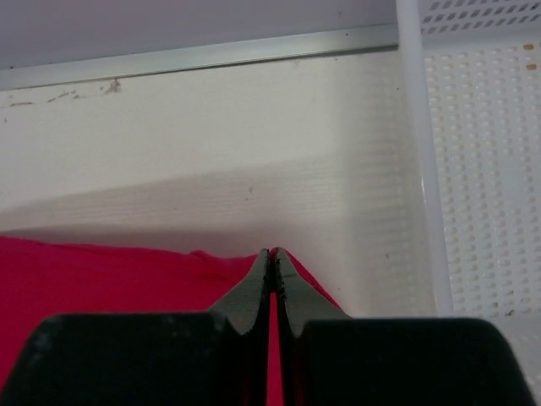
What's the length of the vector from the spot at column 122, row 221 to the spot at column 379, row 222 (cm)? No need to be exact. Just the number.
24
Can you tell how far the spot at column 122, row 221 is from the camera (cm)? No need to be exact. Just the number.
31
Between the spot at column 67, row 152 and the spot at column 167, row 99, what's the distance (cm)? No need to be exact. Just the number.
10
